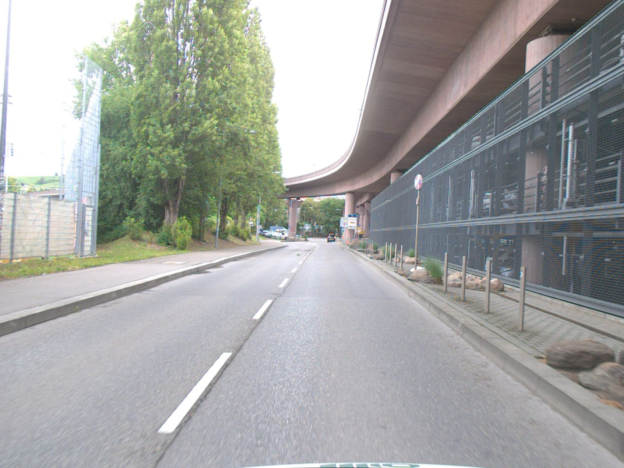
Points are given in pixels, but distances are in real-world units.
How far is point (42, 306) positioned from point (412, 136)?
142ft

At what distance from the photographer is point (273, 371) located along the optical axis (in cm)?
689

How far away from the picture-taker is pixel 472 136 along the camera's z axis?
2491 centimetres

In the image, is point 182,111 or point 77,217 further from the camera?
point 182,111

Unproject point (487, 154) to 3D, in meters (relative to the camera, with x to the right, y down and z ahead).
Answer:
(6.26, -2.71, 22.18)

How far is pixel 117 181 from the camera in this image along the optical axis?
139ft

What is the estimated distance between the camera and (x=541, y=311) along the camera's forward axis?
1230 centimetres

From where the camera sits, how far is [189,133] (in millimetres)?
39082

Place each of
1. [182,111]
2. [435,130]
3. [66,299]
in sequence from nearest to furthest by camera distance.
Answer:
[66,299] < [182,111] < [435,130]

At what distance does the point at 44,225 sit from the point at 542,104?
16807 millimetres

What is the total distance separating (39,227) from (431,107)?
26399 mm

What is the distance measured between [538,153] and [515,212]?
2.15 meters

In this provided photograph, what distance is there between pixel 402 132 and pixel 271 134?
57.0 feet

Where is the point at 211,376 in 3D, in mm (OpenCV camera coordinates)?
(-1044, 1422, 6642)

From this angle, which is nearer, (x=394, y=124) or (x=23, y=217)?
(x=23, y=217)

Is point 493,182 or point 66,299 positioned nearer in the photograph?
point 66,299

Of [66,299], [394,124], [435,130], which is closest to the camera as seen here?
[66,299]

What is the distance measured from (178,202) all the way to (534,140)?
27092 millimetres

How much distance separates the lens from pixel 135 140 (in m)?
40.8

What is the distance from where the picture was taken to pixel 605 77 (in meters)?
12.6

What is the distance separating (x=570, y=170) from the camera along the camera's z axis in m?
14.4

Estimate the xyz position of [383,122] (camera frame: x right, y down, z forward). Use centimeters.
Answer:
(614, -920, 5414)

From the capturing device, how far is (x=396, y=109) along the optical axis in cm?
4772
